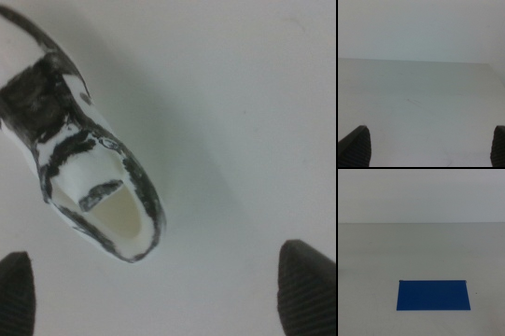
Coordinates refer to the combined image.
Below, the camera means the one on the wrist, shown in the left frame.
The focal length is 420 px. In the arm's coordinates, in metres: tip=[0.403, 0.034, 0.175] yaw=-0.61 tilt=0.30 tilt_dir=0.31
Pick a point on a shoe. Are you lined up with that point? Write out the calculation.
Shoe: pixel (60, 140)
Spot straight below the gripper: (123, 208)
Error right in the image ≈ -0.029 m
Error up in the image ≈ 0.035 m
Image right, in the arm's axes = (cos(yaw), sin(yaw)) = (cos(-0.61), sin(-0.61)) = (0.820, -0.573)
Image up, in the arm's axes = (-sin(yaw), cos(yaw)) = (0.573, 0.820)
Move = error right × image right + error up × image up = -0.029 × (0.820, -0.573) + 0.035 × (0.573, 0.820) = (-0.004, 0.045) m
Target = tip + move = (0.403, 0.034) + (-0.004, 0.045) = (0.399, 0.079) m
Distance to move = √((-0.004)² + 0.045²) = 0.045 m
Lined up (within 0.02 m)? 0.045 ≥ 0.02, so no
